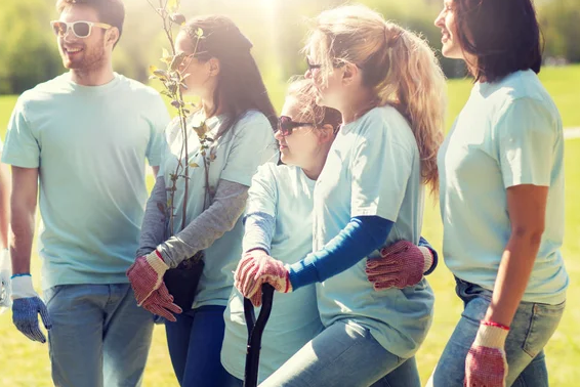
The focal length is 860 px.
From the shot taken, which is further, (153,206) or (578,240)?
(578,240)

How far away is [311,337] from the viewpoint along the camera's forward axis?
2.93 m

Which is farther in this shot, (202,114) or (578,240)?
(578,240)

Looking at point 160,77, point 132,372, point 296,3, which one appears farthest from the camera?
point 296,3

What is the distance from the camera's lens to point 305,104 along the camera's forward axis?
2973mm

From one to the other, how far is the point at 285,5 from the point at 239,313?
45014mm

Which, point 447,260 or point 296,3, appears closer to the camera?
point 447,260

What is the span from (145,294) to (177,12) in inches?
42.3

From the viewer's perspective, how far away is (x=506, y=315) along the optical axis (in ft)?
7.55

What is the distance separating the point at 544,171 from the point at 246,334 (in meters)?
1.23

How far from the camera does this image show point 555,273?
8.09 feet

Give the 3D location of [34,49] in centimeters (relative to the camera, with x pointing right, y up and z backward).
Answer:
(-1153, 649, -3866)

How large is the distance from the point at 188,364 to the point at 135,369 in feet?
1.92

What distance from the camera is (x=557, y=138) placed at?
7.75ft

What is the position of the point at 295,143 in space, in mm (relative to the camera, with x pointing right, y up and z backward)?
(19, 171, -2945)

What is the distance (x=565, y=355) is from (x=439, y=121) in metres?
3.88

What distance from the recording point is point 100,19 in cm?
369

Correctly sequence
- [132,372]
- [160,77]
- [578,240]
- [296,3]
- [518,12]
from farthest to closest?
[296,3] > [578,240] > [132,372] > [160,77] > [518,12]

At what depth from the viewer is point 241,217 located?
3.51 meters

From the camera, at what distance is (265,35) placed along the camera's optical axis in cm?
4382

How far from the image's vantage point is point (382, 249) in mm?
2691

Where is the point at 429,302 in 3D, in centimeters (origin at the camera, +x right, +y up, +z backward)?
(45, -35, -278)

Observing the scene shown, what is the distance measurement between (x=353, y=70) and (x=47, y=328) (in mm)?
1769
